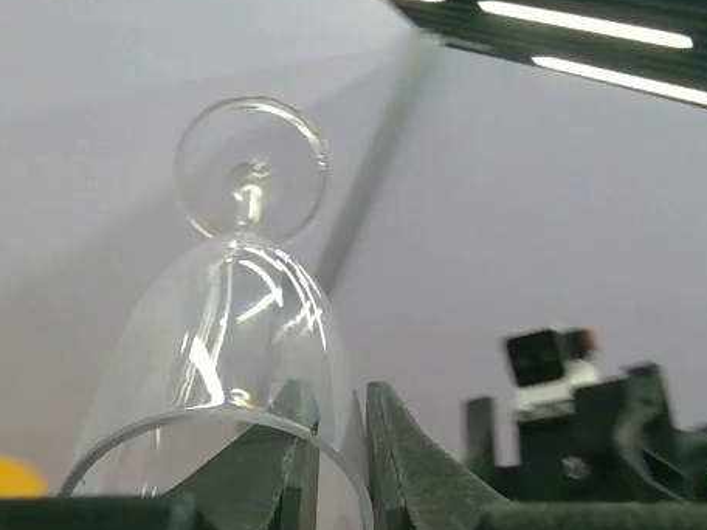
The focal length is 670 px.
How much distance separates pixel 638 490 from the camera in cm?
38.9

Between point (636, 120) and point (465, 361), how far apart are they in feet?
1.341

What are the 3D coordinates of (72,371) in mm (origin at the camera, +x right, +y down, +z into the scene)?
(-351, 133, 821)

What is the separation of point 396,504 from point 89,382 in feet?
2.791

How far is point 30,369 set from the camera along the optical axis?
77.7 cm

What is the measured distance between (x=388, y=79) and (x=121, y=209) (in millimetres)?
463

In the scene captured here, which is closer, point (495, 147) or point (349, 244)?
point (495, 147)

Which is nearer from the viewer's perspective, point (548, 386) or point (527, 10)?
point (548, 386)

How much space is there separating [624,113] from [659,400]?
60.3 cm

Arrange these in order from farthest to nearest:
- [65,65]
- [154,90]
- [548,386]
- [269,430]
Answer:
[154,90] → [65,65] → [548,386] → [269,430]

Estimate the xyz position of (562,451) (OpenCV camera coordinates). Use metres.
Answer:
(0.136, 0.122, 0.432)

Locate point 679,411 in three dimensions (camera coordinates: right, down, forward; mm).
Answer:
(399, 179, 809)

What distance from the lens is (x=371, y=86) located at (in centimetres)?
101.5

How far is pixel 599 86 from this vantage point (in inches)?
37.59

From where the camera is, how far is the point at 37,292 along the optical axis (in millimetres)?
749

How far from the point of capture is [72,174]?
72.8cm

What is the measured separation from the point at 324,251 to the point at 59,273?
0.463m

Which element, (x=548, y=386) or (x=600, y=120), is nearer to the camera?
(x=548, y=386)

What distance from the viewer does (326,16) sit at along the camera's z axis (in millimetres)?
904

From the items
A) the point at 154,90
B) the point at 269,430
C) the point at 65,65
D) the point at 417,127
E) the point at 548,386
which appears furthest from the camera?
the point at 417,127

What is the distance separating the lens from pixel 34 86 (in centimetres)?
66.6

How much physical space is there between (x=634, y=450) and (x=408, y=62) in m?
0.788

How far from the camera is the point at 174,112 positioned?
79.4 cm
